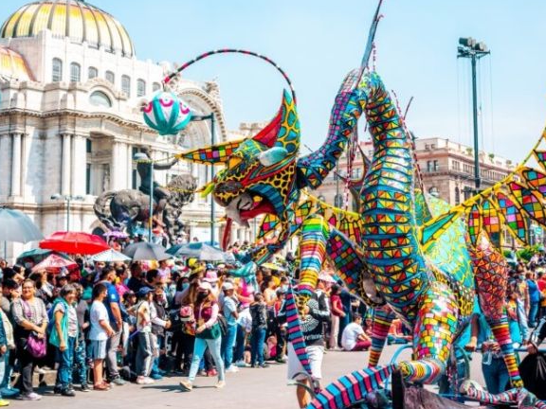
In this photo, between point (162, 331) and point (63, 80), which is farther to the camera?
point (63, 80)

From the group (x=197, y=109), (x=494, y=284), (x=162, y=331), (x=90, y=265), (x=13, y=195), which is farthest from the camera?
(x=197, y=109)

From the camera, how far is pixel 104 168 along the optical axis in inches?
2528

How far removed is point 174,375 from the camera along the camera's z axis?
555 inches

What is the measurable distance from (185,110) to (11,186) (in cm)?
4151

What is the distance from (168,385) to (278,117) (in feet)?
25.6

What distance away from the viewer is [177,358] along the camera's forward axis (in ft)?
47.3

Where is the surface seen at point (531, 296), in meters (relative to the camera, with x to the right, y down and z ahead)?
(6.58, 2.35, 20.15)

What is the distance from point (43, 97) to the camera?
60942 mm

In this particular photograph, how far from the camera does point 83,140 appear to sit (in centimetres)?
6085

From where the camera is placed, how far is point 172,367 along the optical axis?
1458 cm

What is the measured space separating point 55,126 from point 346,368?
50.2 m

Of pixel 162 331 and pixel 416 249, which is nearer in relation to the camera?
pixel 416 249

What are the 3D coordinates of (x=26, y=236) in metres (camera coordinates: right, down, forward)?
(-5.27, 0.68, 16.27)

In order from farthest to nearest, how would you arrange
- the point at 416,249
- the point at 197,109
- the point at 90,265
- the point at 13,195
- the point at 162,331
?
the point at 197,109, the point at 13,195, the point at 90,265, the point at 162,331, the point at 416,249

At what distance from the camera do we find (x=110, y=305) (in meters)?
12.5

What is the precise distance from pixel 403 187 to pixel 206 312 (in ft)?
22.2

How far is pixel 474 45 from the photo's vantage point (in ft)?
90.5

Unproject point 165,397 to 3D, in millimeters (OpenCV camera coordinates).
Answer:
(-1604, 2870, 11509)

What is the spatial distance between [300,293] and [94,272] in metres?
12.3

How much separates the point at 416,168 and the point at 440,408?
2425 mm

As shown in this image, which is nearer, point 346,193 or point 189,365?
point 346,193

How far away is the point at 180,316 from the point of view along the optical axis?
1387cm
